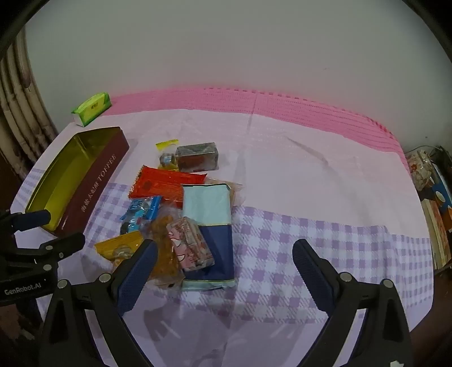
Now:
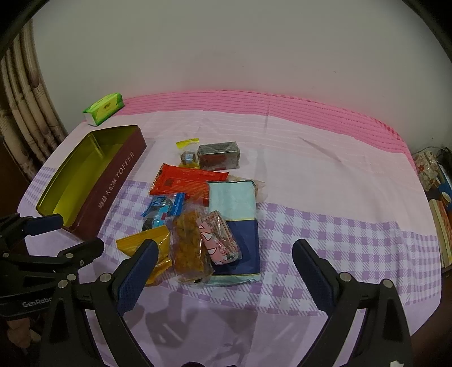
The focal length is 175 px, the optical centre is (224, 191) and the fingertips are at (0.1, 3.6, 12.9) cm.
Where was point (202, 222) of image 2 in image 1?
[172, 228]
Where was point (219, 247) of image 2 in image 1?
[187, 254]
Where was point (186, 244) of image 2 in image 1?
[159, 249]
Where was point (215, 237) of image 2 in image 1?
[183, 244]
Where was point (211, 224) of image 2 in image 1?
[180, 231]
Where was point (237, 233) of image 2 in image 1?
[210, 239]
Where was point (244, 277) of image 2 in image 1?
[217, 283]
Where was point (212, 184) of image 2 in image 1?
[186, 188]
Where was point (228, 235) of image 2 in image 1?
[196, 242]
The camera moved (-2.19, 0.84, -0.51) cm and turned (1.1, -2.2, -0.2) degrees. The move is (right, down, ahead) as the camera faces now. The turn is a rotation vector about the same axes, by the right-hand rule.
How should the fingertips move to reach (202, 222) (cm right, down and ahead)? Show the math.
In image 1: (172, 228)
Lens distortion: too large to triangulate
Depth by eye ≈ 15.9 cm
Right of the camera = (x - centre x) × depth / focal length = (202 - 224) × 15.9 / 175 = -2.0 cm
Down from the camera = (y - centre y) × depth / focal length = (222 - 191) × 15.9 / 175 = 2.8 cm
Offset = (right, down, depth) - fingertips = (-2.0, 2.8, 15.9) - (0.1, 3.6, 12.9) = (-2.1, -0.8, 3.0) cm
Between the fingers? no
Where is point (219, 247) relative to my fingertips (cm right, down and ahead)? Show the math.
In image 1: (187, 254)
Lens distortion: too large to triangulate
Depth by eye ≈ 14.7 cm
Right of the camera ≈ -0.5 cm
Down from the camera ≈ 4.9 cm
Offset = (right, down, depth) - fingertips = (-0.5, 4.9, 14.7) - (0.1, 3.6, 12.9) = (-0.6, 1.3, 1.8) cm
Between the fingers? maybe
